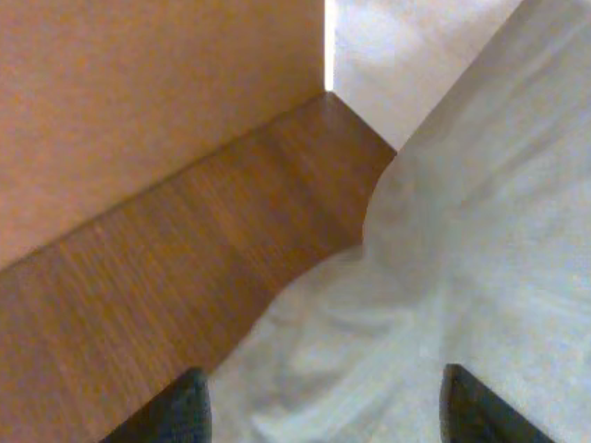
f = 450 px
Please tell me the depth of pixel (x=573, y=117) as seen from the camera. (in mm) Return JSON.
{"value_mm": 217}
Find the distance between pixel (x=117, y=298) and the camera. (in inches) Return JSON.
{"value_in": 12.7}
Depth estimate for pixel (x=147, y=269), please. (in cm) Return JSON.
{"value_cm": 33.3}
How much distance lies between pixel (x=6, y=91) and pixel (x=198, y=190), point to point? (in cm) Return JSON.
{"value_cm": 14.3}
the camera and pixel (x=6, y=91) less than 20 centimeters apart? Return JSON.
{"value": false}
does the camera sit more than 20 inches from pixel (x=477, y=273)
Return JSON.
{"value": false}
